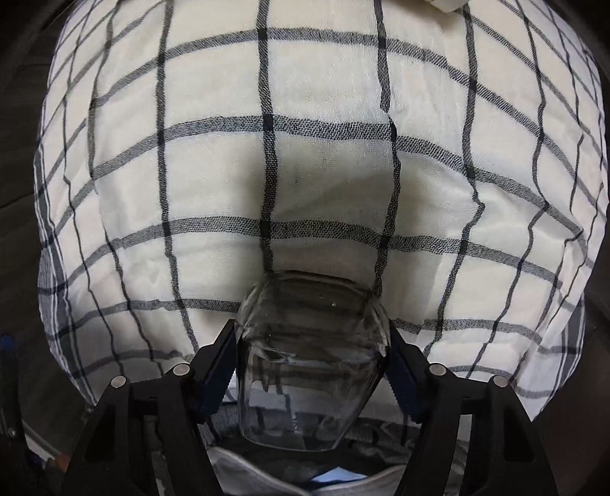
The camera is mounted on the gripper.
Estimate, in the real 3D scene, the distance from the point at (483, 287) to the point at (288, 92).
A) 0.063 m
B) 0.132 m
B

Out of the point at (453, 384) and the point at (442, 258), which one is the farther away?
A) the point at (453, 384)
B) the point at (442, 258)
B

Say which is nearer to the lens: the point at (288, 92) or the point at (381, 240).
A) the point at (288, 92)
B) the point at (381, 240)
A

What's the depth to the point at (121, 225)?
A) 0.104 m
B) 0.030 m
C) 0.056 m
A

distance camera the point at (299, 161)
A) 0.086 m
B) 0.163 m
A

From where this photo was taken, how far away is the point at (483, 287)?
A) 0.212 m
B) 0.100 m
B

